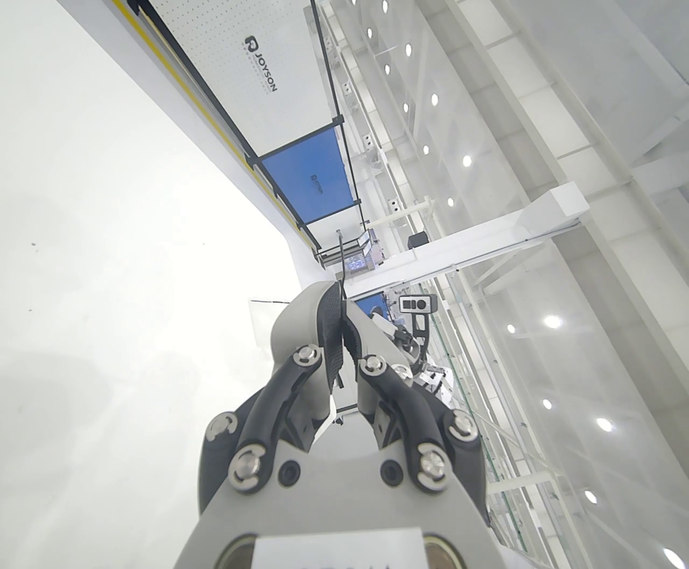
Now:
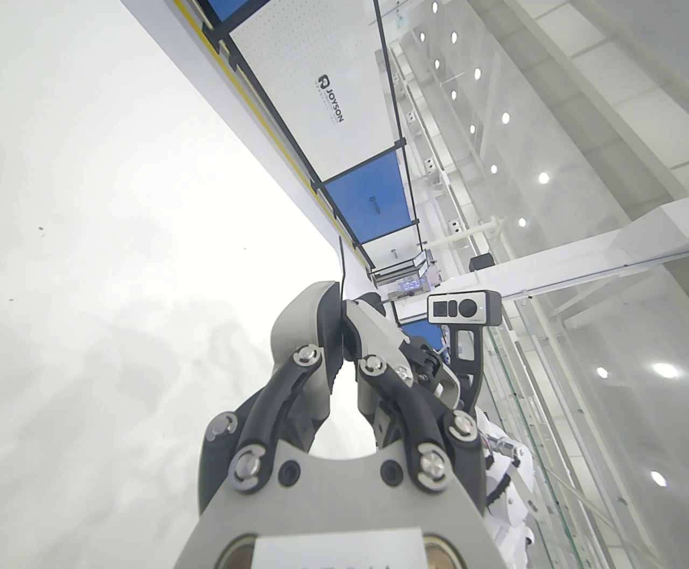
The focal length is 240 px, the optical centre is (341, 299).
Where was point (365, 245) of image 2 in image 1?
[309, 226]
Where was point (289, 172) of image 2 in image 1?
[221, 144]
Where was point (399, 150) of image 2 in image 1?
[337, 126]
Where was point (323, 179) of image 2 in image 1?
[259, 154]
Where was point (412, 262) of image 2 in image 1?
[357, 241]
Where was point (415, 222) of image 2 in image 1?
[358, 202]
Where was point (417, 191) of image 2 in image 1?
[358, 169]
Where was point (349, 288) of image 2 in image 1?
[299, 270]
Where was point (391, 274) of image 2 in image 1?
[337, 254]
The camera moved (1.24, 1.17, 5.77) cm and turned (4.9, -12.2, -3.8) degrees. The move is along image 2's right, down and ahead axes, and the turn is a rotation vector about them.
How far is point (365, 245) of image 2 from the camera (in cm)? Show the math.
In image 1: (309, 226)
Lens distortion: small
Without the rotation = (309, 226) rotated by (-4.9, 12.2, 3.8) degrees = (365, 248)
Shift in y = 248 - 245 = 3 px, too small to triangulate
Depth by eye ≈ 335.2 cm
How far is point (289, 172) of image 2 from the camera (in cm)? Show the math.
In image 1: (221, 144)
Lens distortion: small
Without the rotation = (221, 144) rotated by (-4.9, 12.2, 3.8) degrees = (292, 176)
Shift in y = 176 - 172 = 4 px, too small to triangulate
Depth by eye ≈ 215.6 cm
